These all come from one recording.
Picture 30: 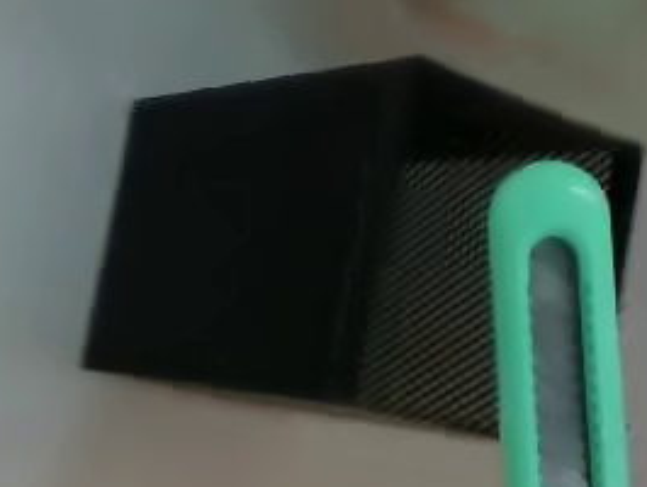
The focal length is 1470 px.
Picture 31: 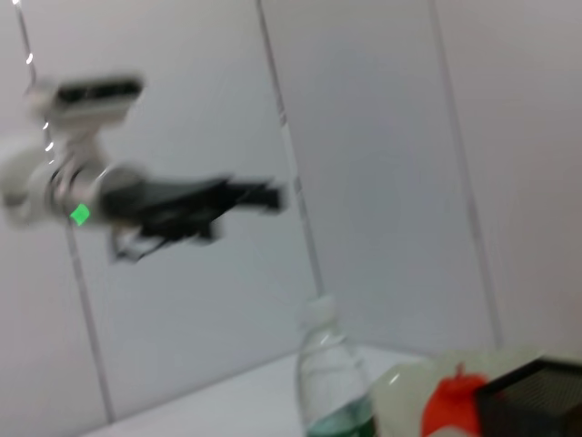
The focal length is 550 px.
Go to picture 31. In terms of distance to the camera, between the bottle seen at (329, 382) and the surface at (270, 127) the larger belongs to the surface at (270, 127).
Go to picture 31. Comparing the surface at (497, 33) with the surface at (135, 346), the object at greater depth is the surface at (135, 346).
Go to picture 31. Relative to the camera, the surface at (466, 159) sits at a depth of 67 cm.
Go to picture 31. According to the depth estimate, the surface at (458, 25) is 64 cm from the camera.
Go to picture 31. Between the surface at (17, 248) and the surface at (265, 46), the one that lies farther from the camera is the surface at (265, 46).
